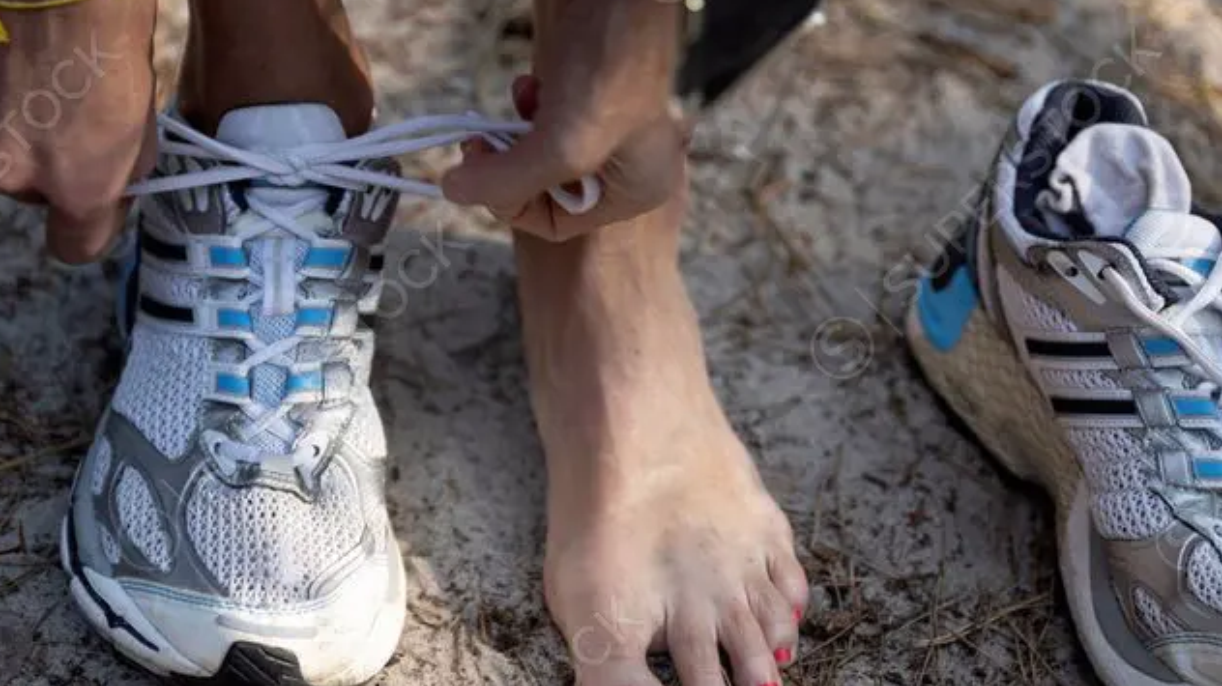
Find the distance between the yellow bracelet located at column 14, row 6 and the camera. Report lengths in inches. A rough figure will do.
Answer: Estimated at 23 inches.
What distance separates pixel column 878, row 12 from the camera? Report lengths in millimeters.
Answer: It's roughly 908 millimeters from the lens.
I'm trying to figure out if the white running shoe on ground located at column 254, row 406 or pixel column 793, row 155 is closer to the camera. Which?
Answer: That's the white running shoe on ground located at column 254, row 406.
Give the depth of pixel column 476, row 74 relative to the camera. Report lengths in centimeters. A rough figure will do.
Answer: It's roughly 86 centimeters from the lens.
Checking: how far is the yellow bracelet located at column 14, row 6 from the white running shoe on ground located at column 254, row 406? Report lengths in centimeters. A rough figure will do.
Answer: Approximately 14 centimeters.
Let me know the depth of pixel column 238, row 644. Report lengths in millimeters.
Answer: Pixel column 238, row 644 sits about 624 millimeters away.
